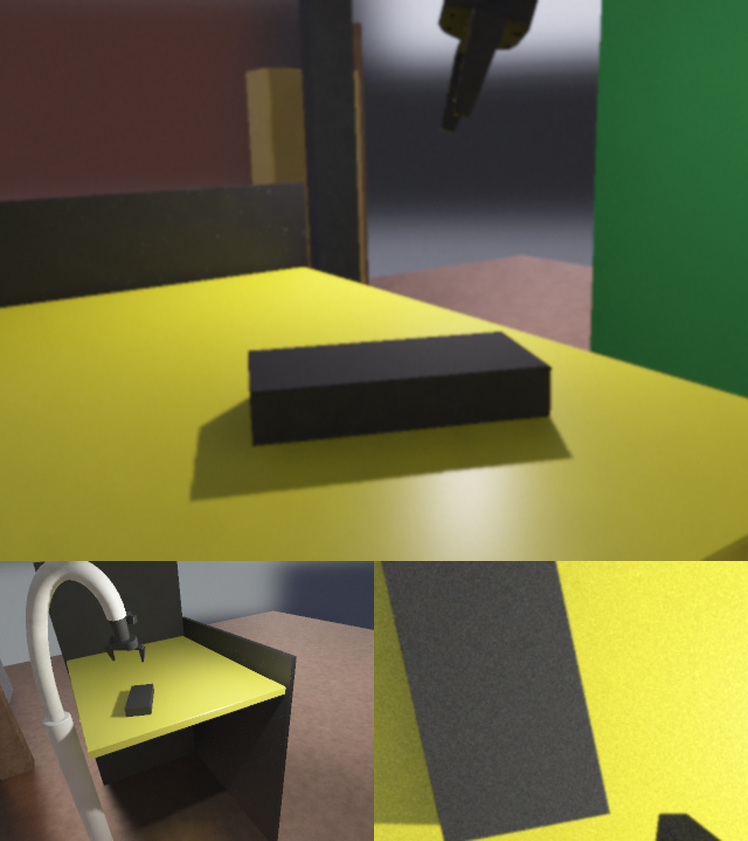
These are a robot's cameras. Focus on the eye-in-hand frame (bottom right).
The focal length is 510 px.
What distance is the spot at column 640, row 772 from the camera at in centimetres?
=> About 29.5 centimetres from the camera.
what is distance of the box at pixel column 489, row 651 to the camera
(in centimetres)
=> 25.1 centimetres, roughly.
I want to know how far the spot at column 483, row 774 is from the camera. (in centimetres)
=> It's 25.5 centimetres away.
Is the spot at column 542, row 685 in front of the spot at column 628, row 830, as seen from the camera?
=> Yes.
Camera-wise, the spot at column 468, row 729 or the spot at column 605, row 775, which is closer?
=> The closer one is the spot at column 468, row 729.
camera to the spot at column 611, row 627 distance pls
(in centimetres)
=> About 28.7 centimetres from the camera.
